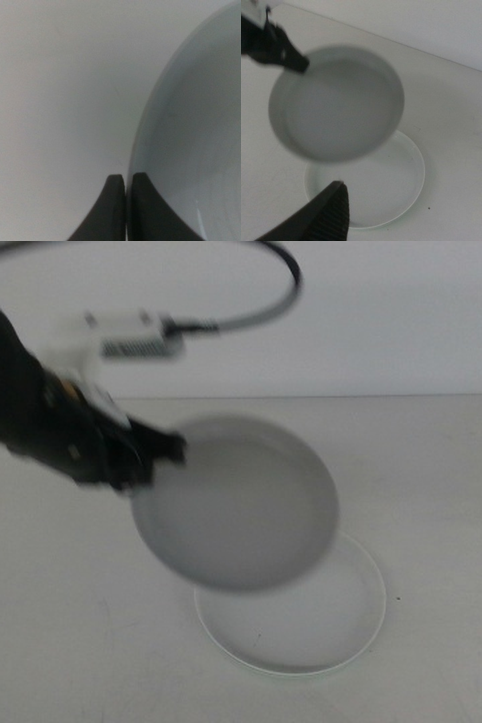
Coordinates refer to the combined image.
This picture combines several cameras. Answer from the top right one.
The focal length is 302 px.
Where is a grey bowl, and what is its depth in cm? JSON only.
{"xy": [337, 103], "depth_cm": 44.4}
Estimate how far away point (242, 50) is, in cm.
36.1
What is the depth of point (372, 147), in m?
0.403
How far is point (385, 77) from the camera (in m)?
0.453
